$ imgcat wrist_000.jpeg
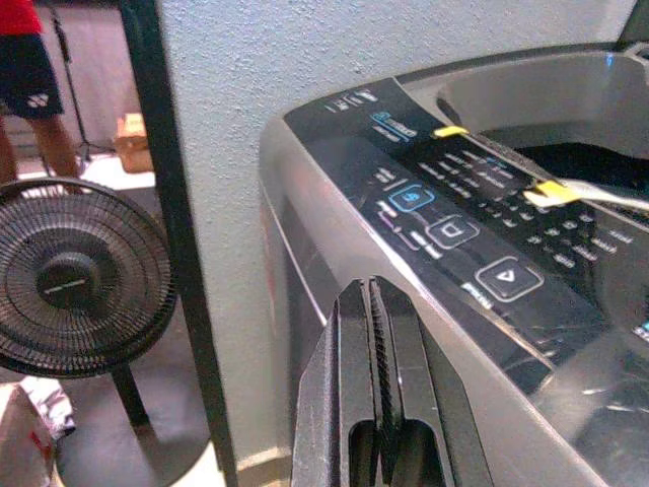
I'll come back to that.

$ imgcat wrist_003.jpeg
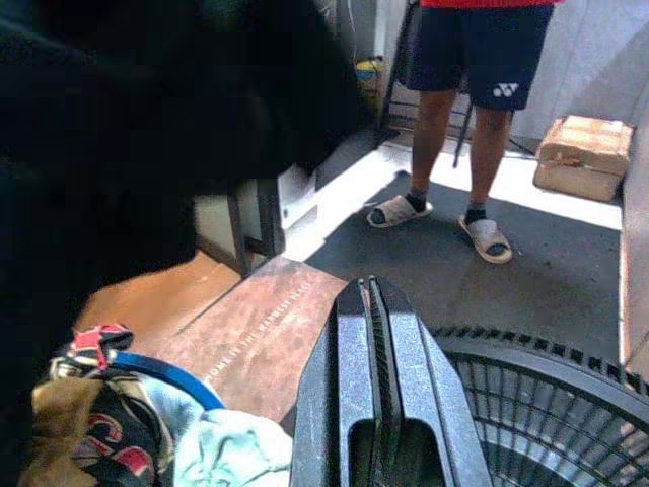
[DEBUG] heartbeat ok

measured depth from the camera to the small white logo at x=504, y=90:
104.6 cm
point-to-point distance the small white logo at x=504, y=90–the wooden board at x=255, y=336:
88.1 cm
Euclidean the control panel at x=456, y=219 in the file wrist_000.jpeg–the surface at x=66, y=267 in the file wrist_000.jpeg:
60.7 cm
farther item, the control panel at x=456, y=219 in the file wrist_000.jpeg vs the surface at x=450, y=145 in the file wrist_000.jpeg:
the surface at x=450, y=145 in the file wrist_000.jpeg
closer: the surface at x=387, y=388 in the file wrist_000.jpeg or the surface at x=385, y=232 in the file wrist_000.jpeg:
the surface at x=387, y=388 in the file wrist_000.jpeg
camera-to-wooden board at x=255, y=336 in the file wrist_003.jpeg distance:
98.8 cm
